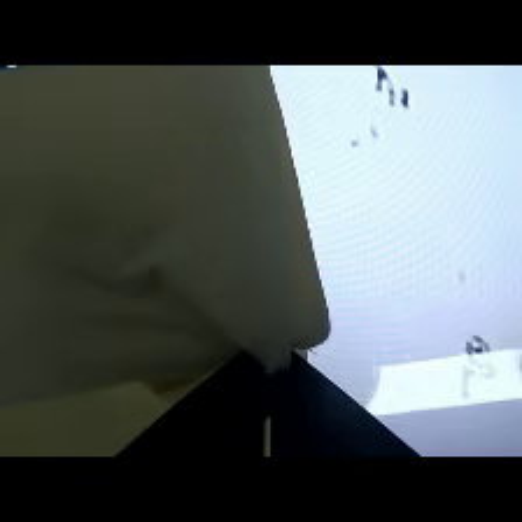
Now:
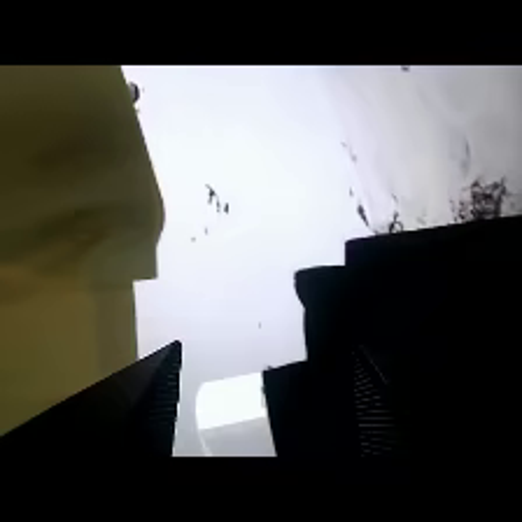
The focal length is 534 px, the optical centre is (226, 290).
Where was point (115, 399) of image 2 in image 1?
on the gripper
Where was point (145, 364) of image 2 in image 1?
on the gripper
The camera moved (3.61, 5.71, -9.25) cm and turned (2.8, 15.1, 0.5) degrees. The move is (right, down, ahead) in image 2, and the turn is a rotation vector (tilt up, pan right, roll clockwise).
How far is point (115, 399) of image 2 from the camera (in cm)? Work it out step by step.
Same point in image 1: it moves with the camera, so can't triangulate
Estimated depth ≈ 13.4 cm
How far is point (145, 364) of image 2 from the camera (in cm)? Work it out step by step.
Same point in image 1: it moves with the camera, so can't triangulate
Estimated depth ≈ 15.4 cm
